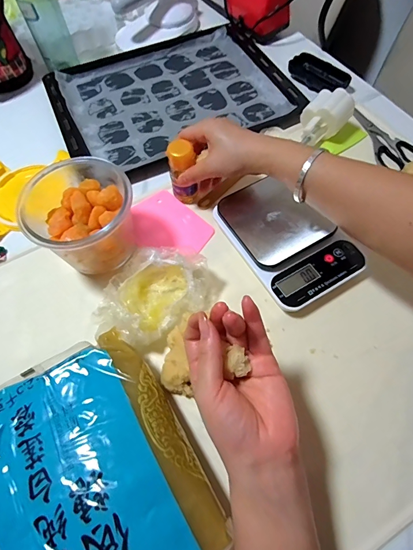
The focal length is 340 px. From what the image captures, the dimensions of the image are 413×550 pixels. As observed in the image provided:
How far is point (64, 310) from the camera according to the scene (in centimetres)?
43.1

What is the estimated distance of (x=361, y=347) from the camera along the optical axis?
0.386m

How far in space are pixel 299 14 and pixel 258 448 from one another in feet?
3.656

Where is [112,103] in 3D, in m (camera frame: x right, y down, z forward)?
(-0.169, -0.307, 0.601)

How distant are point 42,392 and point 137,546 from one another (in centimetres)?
16.0

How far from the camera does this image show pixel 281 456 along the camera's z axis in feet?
0.791

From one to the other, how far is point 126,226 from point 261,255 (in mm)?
170

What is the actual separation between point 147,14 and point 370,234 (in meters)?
0.675

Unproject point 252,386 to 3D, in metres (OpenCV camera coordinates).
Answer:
(0.037, 0.090, 0.272)

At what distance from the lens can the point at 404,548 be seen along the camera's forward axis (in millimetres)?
304

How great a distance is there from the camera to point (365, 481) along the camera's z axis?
0.330m

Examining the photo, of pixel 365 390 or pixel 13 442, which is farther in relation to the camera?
pixel 365 390

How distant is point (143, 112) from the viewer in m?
0.587

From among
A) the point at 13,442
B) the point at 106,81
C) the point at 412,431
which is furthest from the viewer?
the point at 106,81

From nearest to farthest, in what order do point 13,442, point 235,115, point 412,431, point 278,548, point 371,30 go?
point 278,548 < point 13,442 < point 412,431 < point 235,115 < point 371,30

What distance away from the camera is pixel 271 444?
241mm

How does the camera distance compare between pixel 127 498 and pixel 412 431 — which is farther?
pixel 412 431

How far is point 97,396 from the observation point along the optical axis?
32.6cm

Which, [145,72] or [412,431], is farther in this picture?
[145,72]

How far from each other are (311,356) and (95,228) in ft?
0.942

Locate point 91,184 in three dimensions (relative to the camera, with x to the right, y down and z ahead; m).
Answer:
(-0.138, -0.109, 0.402)

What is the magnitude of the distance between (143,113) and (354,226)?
1.396ft

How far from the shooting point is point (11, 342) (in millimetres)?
413
